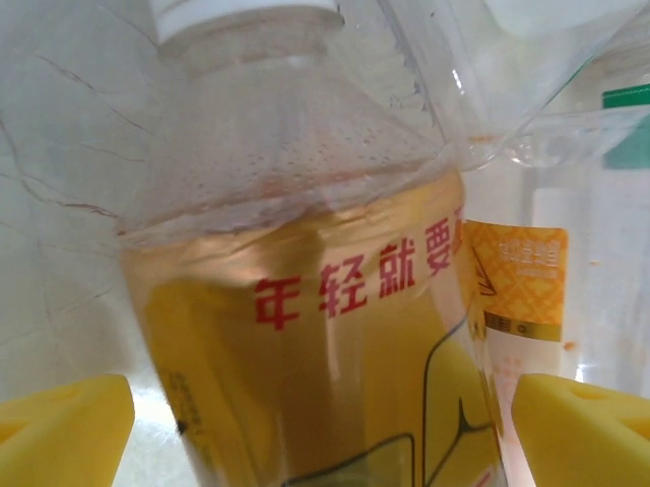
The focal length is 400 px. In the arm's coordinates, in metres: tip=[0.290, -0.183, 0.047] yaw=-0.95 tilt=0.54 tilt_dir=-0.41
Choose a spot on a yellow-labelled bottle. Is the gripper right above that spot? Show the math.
Yellow-labelled bottle: pixel (325, 336)
Where the gripper would land: (322, 395)
Offset right in the image ≈ -0.017 m
Offset up in the image ≈ 0.031 m
Image right, in the arm's axes = (cos(yaw), sin(yaw)) = (cos(-0.95), sin(-0.95)) = (0.582, -0.813)
Image up, in the arm's axes = (-sin(yaw), cos(yaw)) = (0.813, 0.582)
Move = offset right * image right + offset up * image up = -0.017 * (0.582, -0.813) + 0.031 * (0.813, 0.582) = (0.015, 0.032) m
New position = tip + move = (0.290, -0.183) + (0.015, 0.032) = (0.305, -0.151) m
Length of the move = sqrt(0.015^2 + 0.032^2) = 0.035 m
Lined up (within 0.02 m)? 0.035 >= 0.02, so no
